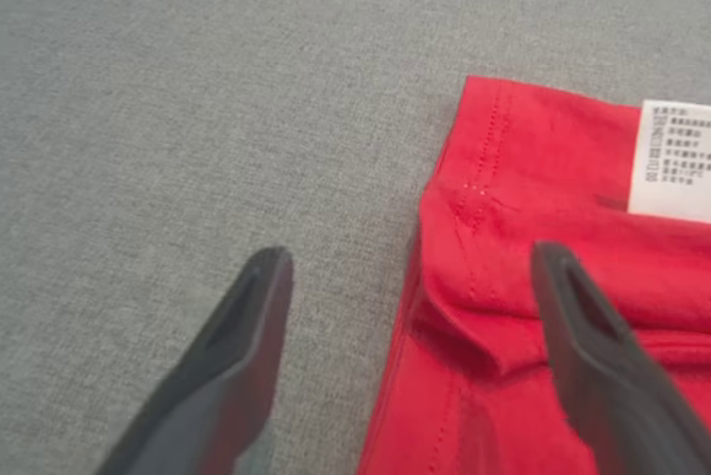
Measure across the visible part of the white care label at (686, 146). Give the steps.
Physical size ≈ 3.3 cm
Opposite edges: (677, 217), (692, 104)
Apparent size = √((692 − 677)² + (217 − 104)²) = 114 px
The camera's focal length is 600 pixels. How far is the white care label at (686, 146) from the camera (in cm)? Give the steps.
Depth = focal length × physical size ÷ apparent size = 600 × 3.3 ÷ 114 = 17.4 cm
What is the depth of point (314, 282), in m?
0.170
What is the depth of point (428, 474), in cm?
13.7
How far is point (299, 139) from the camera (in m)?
0.209
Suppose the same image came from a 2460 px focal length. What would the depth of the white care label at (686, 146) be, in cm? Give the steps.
Depth = focal length × physical size ÷ apparent size = 2460 × 3.3 ÷ 114 = 71.2 cm
